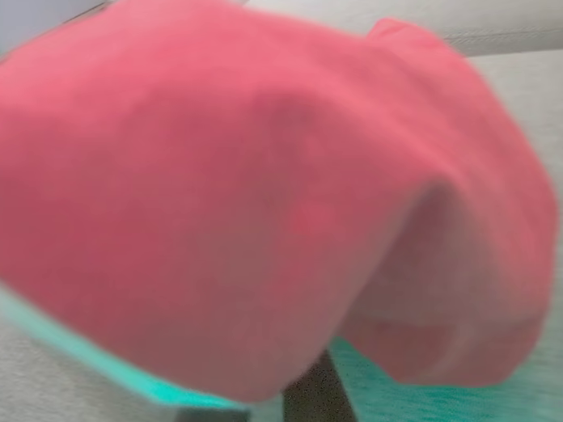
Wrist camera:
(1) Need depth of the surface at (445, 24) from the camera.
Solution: 470 millimetres
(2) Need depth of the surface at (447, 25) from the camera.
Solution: 468 millimetres
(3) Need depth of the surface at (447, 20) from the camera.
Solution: 472 millimetres
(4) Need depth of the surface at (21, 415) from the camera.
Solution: 131 millimetres
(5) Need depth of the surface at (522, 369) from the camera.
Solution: 108 millimetres
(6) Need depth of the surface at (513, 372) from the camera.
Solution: 105 millimetres
